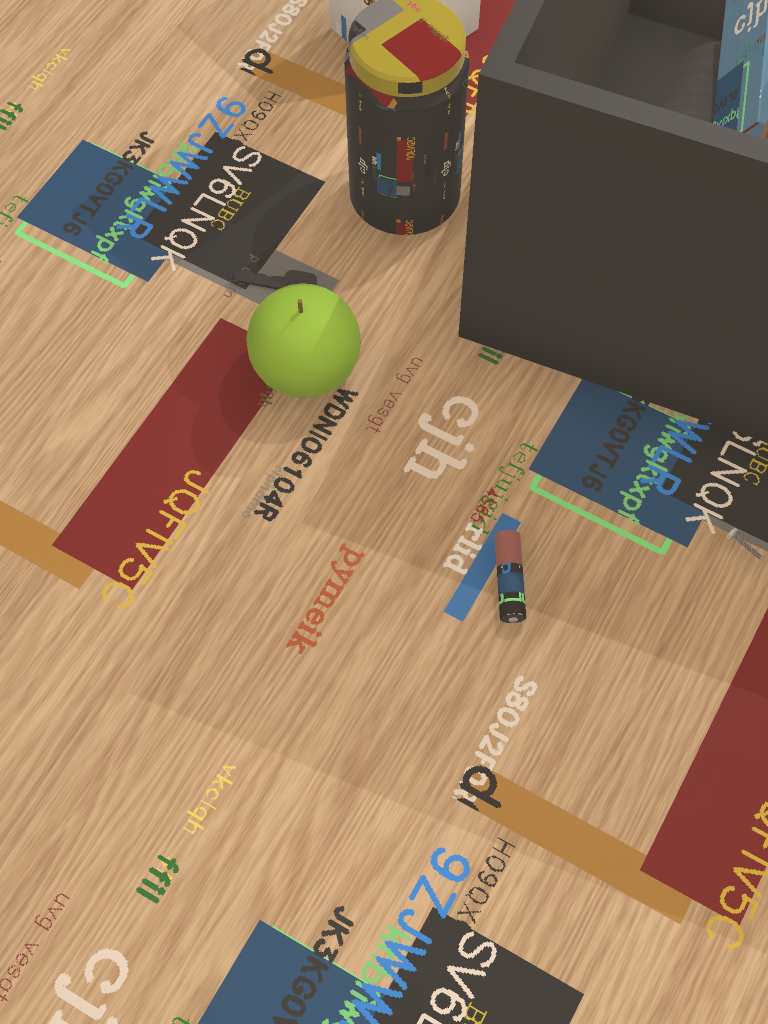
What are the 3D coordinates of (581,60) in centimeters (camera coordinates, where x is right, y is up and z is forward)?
(11.8, 26.9, 84.1)

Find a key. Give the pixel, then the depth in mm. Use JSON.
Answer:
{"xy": [275, 280], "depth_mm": 863}

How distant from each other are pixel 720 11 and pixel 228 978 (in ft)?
2.222

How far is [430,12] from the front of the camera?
77.9 cm

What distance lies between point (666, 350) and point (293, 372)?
20.7cm

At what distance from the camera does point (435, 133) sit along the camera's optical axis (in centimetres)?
79.7

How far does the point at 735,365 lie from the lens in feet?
2.507

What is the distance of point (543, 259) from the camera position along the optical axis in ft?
2.464

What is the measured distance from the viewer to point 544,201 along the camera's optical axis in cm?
71.0

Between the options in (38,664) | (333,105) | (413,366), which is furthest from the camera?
(333,105)

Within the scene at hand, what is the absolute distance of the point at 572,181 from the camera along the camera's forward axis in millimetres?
689

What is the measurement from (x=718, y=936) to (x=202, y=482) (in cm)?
36.8

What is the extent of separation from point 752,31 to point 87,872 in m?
0.581

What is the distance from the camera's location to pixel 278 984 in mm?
685

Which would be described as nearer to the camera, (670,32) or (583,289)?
(583,289)

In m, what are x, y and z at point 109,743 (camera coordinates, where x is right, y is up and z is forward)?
(-0.144, -0.121, 0.738)

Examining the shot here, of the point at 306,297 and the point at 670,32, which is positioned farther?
the point at 670,32

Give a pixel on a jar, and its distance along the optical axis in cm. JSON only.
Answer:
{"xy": [406, 114], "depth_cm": 77.7}

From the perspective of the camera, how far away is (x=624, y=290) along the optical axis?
74.6cm
